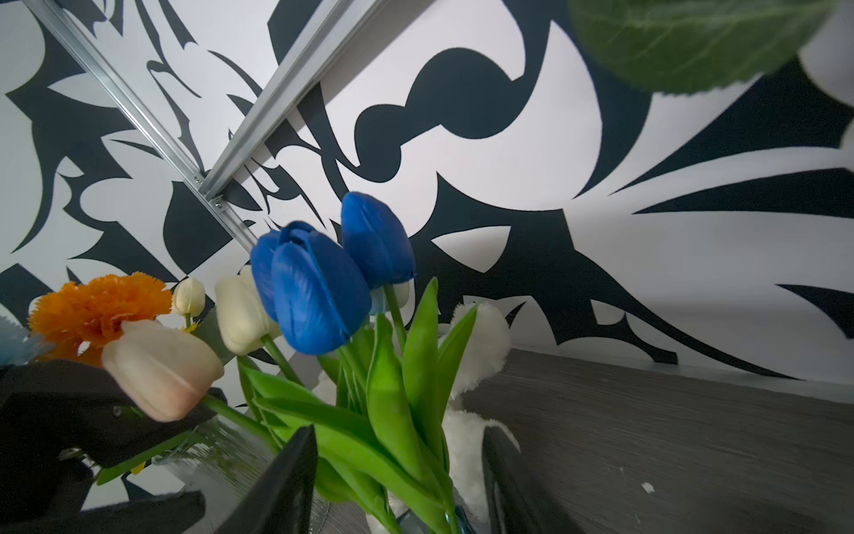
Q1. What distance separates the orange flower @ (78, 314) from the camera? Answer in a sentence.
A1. Measured from the camera, the orange flower @ (78, 314) is 19.8 centimetres away.

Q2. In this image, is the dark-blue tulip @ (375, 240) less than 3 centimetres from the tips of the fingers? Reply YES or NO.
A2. NO.

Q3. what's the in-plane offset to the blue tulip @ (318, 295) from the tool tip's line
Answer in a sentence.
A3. The sideways and vertical offset from the gripper's axis to the blue tulip @ (318, 295) is 3.2 centimetres to the left and 3.5 centimetres up.

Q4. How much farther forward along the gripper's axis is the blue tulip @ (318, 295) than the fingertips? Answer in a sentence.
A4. The approach depth from the fingertips to the blue tulip @ (318, 295) is about 2.4 centimetres.

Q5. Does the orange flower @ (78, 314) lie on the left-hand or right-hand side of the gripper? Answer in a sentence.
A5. With the gripper as reference, the orange flower @ (78, 314) sits to the left.

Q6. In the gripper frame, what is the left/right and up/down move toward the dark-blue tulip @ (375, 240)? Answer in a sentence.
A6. To center the dark-blue tulip @ (375, 240) on the tool axis, the gripper moves 1.7 centimetres to the left and 4.1 centimetres up.

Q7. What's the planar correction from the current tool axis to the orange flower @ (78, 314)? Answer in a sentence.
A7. Aligning the claw with the orange flower @ (78, 314) in the gripper frame takes 22.2 centimetres to the left and 2.5 centimetres down.

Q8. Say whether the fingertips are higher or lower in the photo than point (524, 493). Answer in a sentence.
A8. The fingertips are higher in the photo.

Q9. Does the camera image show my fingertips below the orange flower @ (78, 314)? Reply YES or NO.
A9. YES.

